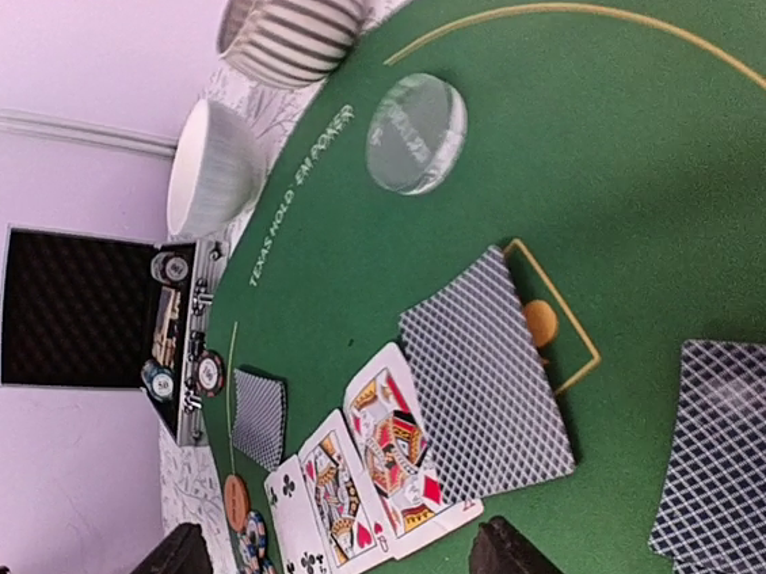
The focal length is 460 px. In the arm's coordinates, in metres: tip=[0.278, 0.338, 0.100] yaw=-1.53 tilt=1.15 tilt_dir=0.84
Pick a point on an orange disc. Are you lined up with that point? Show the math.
Orange disc: at (237, 504)
Going straight down, the gripper lands at: (550, 492)
Gap right in the picture: about -0.278 m
Gap up in the picture: about -0.039 m
Picture right, in the arm's axes = (cos(yaw), sin(yaw)) = (cos(-1.53), sin(-1.53)) = (0.041, -0.999)
Picture up, in the arm's axes = (-sin(yaw), cos(yaw)) = (0.999, 0.041)
Move = gap right * picture right + gap up * picture up = -0.278 * (0.041, -0.999) + (-0.039) * (0.999, 0.041) = (-0.050, 0.276) m
Target = tip + move = (0.278, 0.338) + (-0.050, 0.276) = (0.228, 0.614) m
Distance to move = sqrt((-0.050)^2 + 0.276^2) = 0.280 m
Lined up (within 0.02 m)? 0.280 >= 0.02, so no
